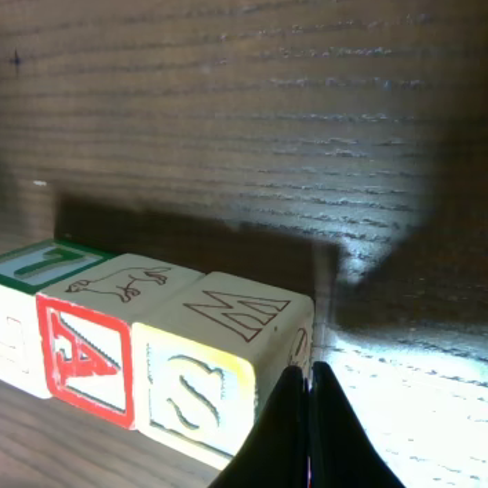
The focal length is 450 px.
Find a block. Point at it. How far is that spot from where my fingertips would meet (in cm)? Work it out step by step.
Where the fingertips would meet: at (298, 402), depth ≈ 9.5 cm
Block: at (218, 341), depth ≈ 8.5 cm
Ahead = object depth − fingertip depth = 8.5 − 9.5 = -1.0 cm
Right of the fingertips ≈ -1.5 cm
Down from the fingertips ≈ -1.5 cm
Total distance = √(ahead² + right² + down²) = √((-1.0)² + (-1.5)² + (-1.5)²) = 2.3 cm
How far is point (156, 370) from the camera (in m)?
0.089
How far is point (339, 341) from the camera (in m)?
0.109
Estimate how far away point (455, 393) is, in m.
0.101
